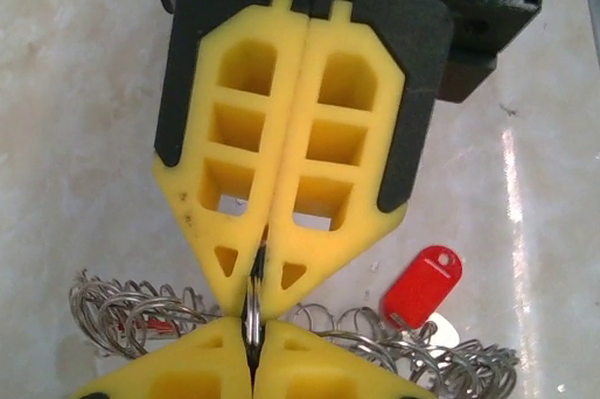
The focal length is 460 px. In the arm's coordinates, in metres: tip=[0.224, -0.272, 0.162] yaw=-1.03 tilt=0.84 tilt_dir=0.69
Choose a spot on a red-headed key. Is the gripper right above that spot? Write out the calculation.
Red-headed key: pixel (421, 286)
Where the gripper would land: (299, 354)
Gap right in the picture ~ 0.062 m
Gap up in the picture ~ 0.032 m
Picture right, in the arm's axes = (cos(yaw), sin(yaw)) = (cos(-1.03), sin(-1.03)) = (0.515, -0.857)
Picture up, in the arm's axes = (-sin(yaw), cos(yaw)) = (0.857, 0.515)
Move = gap right * picture right + gap up * picture up = 0.062 * (0.515, -0.857) + 0.032 * (0.857, 0.515) = (0.059, -0.037) m
Target = tip + move = (0.224, -0.272) + (0.059, -0.037) = (0.283, -0.309) m
Length of the move = sqrt(0.059**2 + (-0.037)**2) = 0.070 m
Lined up (within 0.02 m)? 0.070 >= 0.02, so no
